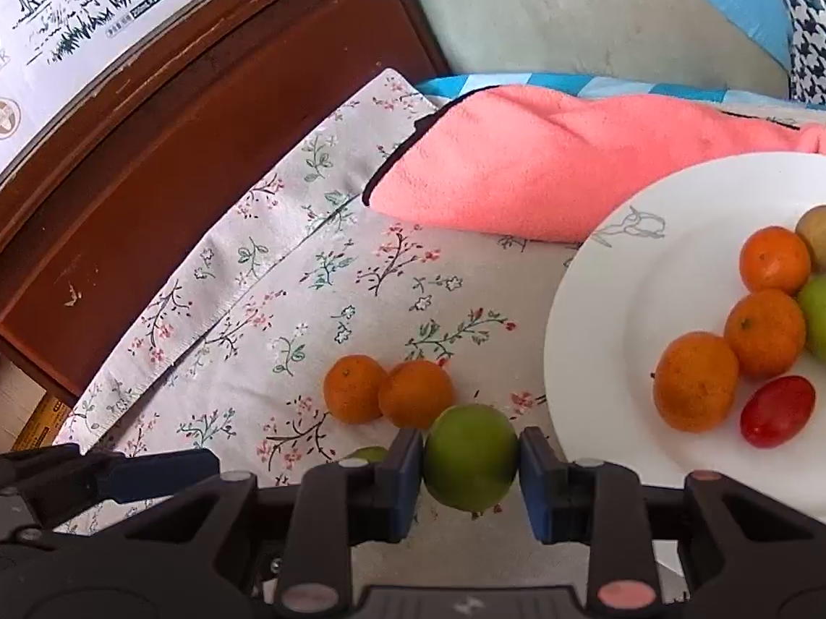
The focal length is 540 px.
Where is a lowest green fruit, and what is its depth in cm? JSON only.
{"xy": [472, 445], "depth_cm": 12.8}
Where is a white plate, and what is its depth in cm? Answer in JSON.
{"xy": [657, 272], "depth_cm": 22.3}
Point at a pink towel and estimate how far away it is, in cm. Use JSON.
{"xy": [520, 160], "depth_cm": 28.7}
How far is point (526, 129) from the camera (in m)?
0.296
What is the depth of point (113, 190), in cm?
31.5
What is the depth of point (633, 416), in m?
0.186
